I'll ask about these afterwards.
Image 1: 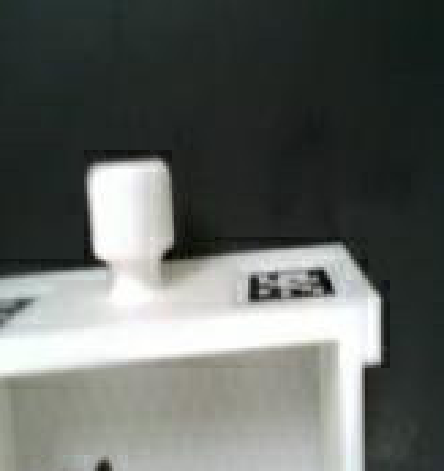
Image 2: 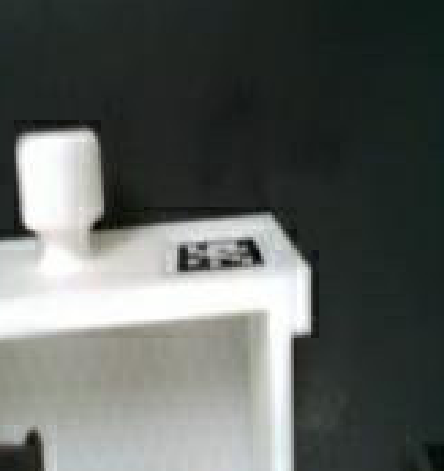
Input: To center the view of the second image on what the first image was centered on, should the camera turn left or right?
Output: left
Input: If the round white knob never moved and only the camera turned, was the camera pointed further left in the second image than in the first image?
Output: no
